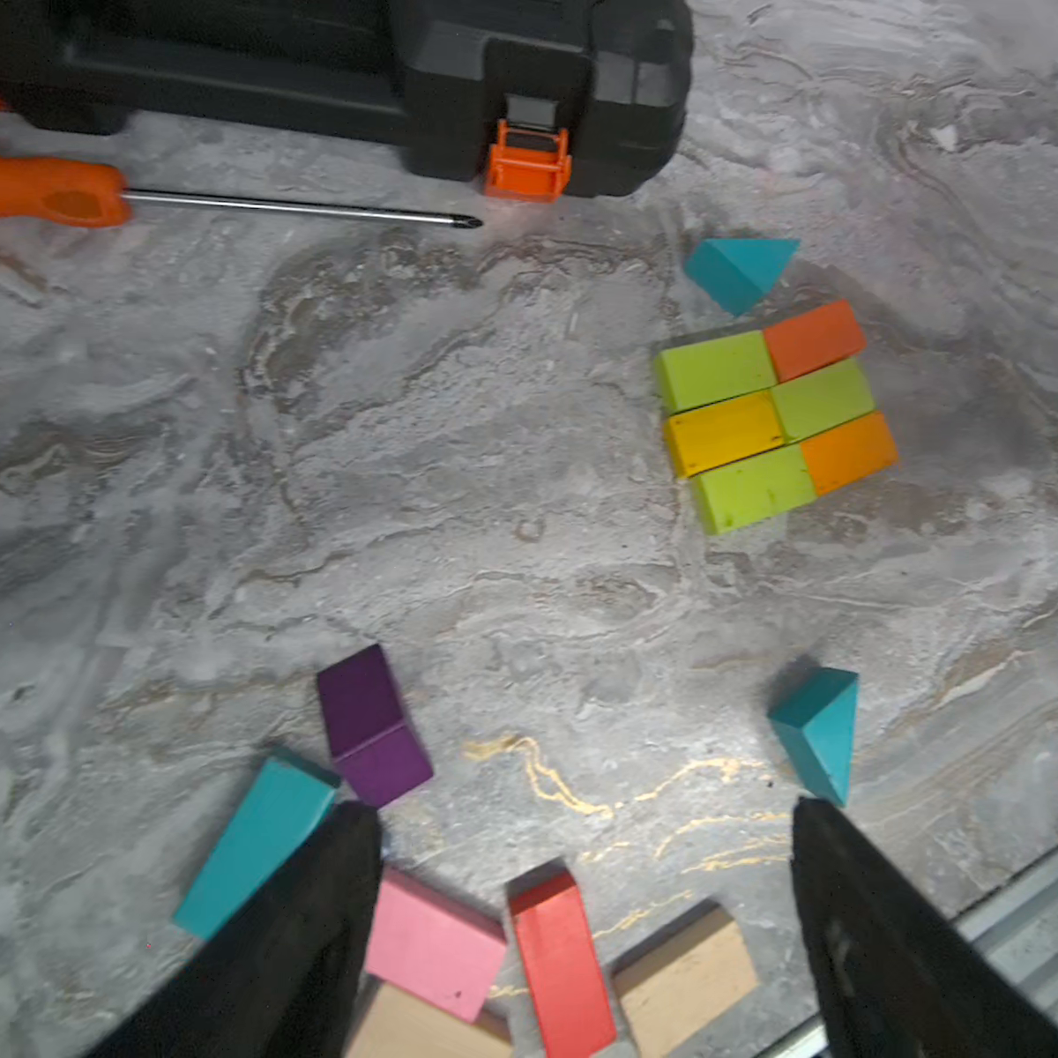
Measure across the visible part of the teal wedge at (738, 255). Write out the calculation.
Physical size ~ 3.6 cm
Edges: (720, 238), (773, 288)
Size in pixels = sqrt((773 - 720)**2 + (288 - 238)**2) = 73 px
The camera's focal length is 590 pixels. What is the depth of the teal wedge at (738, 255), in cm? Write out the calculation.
Distance = focal length * physical size / size in pixels = 590 * 3.6 / 73 = 29.1 cm
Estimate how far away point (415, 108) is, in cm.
24.2
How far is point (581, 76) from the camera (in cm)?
24.2
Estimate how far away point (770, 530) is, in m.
0.313
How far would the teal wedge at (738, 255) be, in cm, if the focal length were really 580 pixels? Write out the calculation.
Distance = focal length * physical size / size in pixels = 580 * 3.6 / 73 = 28.6 cm
